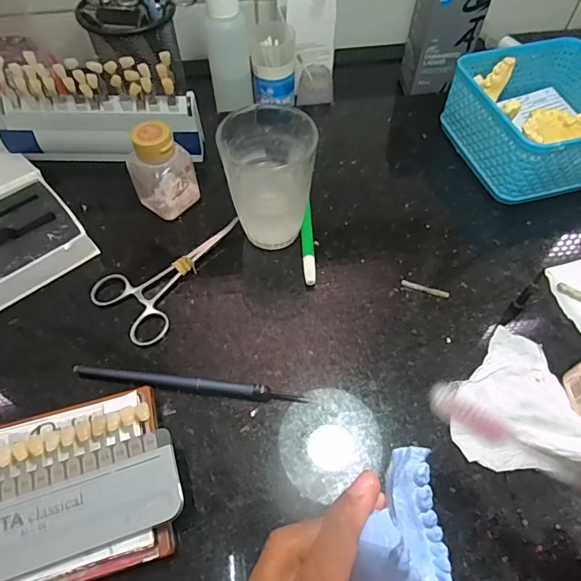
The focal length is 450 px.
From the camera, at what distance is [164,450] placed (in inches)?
9.92

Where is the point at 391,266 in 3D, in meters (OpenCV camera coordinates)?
(0.080, -0.019, 0.355)

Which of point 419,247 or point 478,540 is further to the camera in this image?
point 419,247

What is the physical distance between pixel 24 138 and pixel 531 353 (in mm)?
445

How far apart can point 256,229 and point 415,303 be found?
13.2cm

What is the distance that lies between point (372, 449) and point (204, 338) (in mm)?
135

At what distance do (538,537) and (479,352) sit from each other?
114 millimetres

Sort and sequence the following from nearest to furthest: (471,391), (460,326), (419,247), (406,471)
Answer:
1. (406,471)
2. (471,391)
3. (460,326)
4. (419,247)

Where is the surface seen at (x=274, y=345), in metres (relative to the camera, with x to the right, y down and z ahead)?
(-0.011, 0.039, 0.317)

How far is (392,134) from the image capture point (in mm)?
441

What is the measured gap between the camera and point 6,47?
464mm

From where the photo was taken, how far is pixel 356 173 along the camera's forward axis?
0.411m

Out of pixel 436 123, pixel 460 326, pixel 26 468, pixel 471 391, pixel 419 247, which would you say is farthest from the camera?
pixel 436 123

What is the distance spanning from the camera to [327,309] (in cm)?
33.3

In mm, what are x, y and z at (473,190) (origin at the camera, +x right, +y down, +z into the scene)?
(162, -88, 399)

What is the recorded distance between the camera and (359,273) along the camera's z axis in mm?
352

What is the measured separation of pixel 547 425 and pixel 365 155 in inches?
10.65

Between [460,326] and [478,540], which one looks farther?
[460,326]

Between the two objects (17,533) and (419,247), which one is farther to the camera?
(419,247)

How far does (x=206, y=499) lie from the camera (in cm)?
26.2

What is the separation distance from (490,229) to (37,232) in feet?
1.180

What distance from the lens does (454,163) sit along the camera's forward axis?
0.417 meters

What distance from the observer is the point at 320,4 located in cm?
42.5
